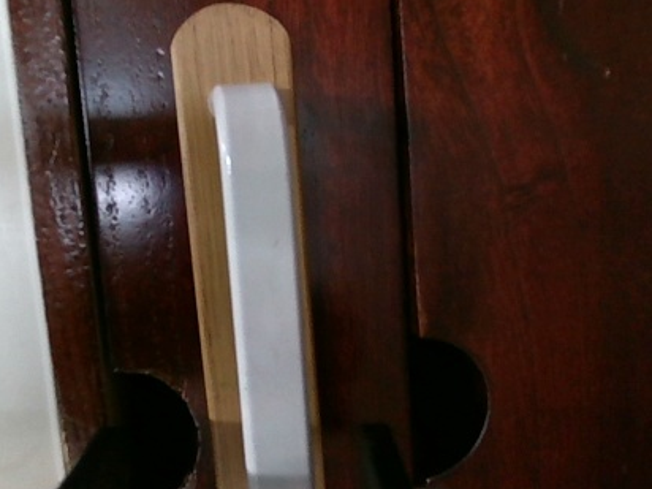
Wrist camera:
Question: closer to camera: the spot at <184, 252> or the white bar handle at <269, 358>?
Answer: The white bar handle at <269, 358>

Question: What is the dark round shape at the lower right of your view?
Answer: It is a half-round cutout in the edge of the dark wooden panel.

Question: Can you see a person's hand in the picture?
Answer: No, there is no person's hand in view.

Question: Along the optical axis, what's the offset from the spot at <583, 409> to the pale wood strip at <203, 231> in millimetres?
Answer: -34 millimeters

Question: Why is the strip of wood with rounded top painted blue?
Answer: It isn't blue; it's a light tan wood colour.

